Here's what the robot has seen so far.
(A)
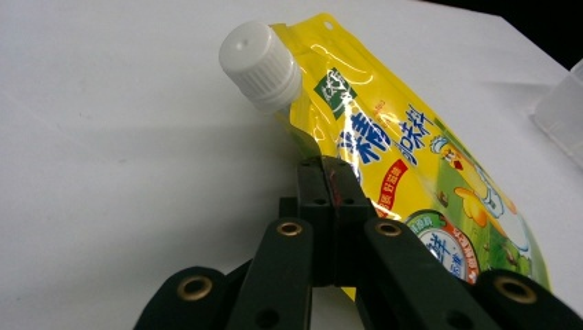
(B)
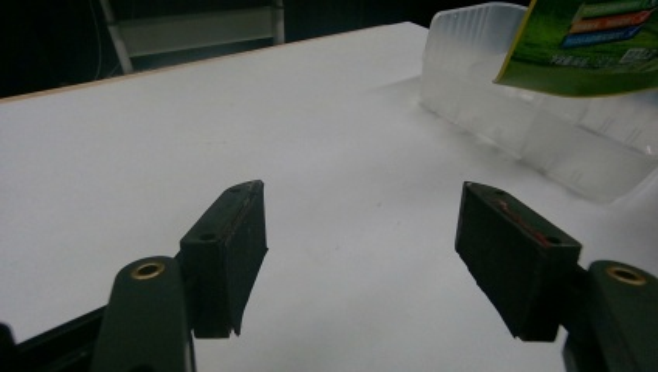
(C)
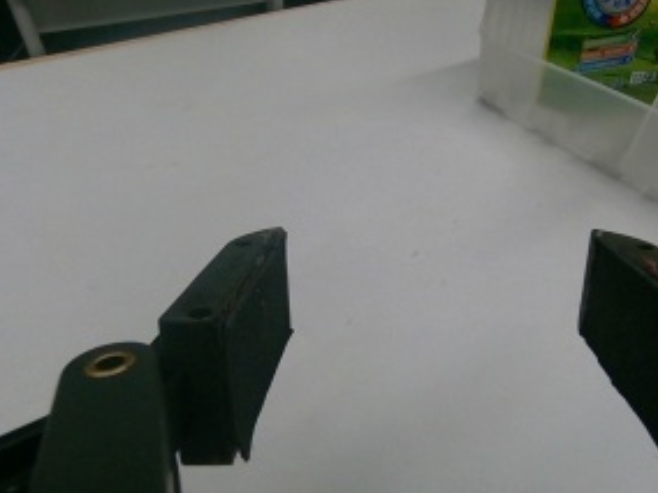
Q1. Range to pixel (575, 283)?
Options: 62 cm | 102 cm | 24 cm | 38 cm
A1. 24 cm

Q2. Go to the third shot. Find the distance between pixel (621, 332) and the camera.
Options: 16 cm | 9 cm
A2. 9 cm

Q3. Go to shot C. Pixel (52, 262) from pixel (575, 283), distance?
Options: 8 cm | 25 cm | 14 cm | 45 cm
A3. 25 cm

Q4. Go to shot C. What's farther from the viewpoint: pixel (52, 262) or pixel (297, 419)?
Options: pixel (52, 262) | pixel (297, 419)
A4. pixel (52, 262)

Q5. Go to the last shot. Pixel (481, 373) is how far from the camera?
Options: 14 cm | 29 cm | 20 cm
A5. 20 cm

